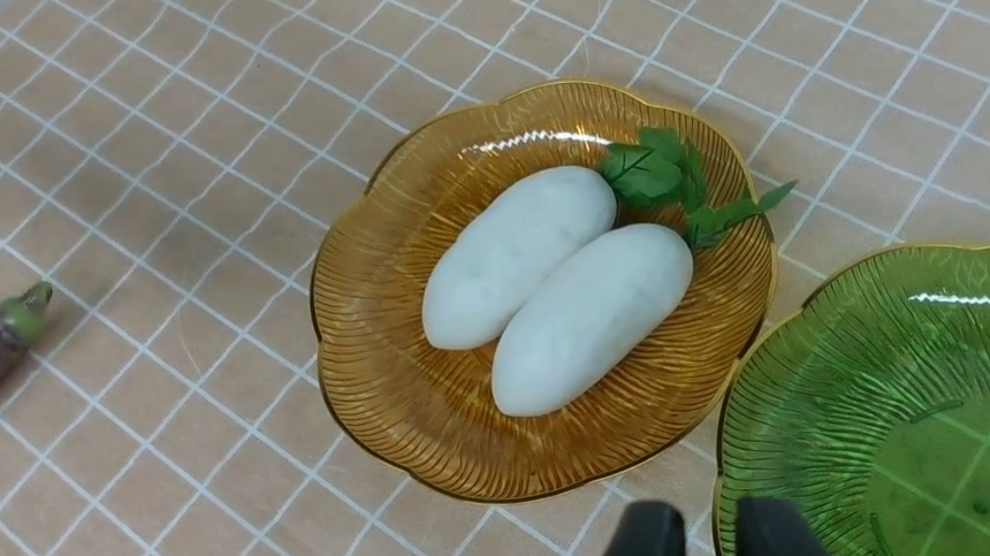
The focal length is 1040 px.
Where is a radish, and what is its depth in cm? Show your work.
Location: (554, 208)
Opposite edges: (426, 335), (595, 172)
Size in the image = sqrt((595 - 426)**2 + (335 - 172)**2) = 235 px
True size ~ 12.0 cm
Depth = focal length * true size / size in the image = 1040 * 12.0 / 235 = 53.1 cm
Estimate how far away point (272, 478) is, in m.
0.540
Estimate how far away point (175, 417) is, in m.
0.564
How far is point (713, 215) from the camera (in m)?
0.526
